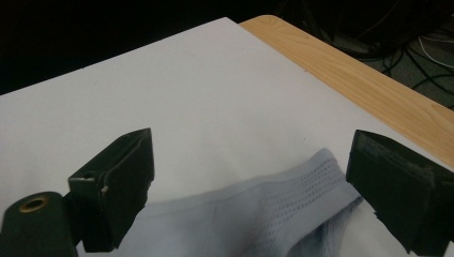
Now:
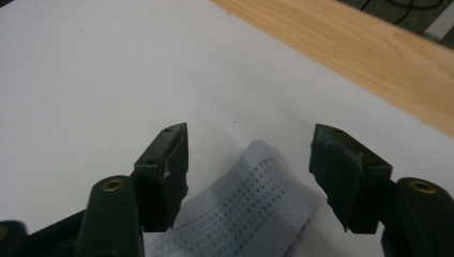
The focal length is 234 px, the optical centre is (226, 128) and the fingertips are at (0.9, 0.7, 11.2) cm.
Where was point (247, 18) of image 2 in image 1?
[316, 77]
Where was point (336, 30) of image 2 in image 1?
[385, 96]
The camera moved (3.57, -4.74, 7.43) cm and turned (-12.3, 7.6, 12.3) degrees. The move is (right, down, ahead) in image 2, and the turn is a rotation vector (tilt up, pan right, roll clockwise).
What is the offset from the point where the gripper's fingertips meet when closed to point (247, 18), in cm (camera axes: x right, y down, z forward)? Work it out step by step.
In image 1: (316, 77)
Lens distortion: small
Without the rotation = (316, 77) rotated by (12.3, -7.6, -12.3) degrees = (269, 8)
Disparity in x = 269 - 247 = 22 px
Pixels from centre = 269 - 226 = 43 px
Depth = (focal length · move right - pixels from centre · move ahead) / disparity = (234 · 3.57 - 43 · 7.43) / 22 = (835.38 - 319.49) / 22 = 515.89 / 22 = 23.4 cm
Right of the camera = (x - centre x) · depth / focal length = (247 - 226) · 23.4 / 234 = 2.1 cm
Down from the camera = (y - centre y) · depth / focal length = (18 - 128) · 23.4 / 234 = -11.0 cm
Offset = (right, down, depth) - fingertips = (2.1, -11.0, 23.4) - (0.9, 0.7, 11.2) = (1.2, -11.7, 12.2) cm
Would closing now pinch that exact spot? no
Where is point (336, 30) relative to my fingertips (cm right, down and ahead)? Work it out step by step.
In image 1: (385, 96)
Lens distortion: small, but the shift is too small to rely on once the turn is undone
Estimated depth ≈ 21.7 cm
Right of the camera = (x - centre x) · depth / focal length = (336 - 226) · 21.7 / 234 = 10.2 cm
Down from the camera = (y - centre y) · depth / focal length = (30 - 128) · 21.7 / 234 = -9.1 cm
Offset = (right, down, depth) - fingertips = (10.2, -9.1, 21.7) - (0.9, 0.7, 11.2) = (9.3, -9.8, 10.5) cm
Would closing now pinch that exact spot? no
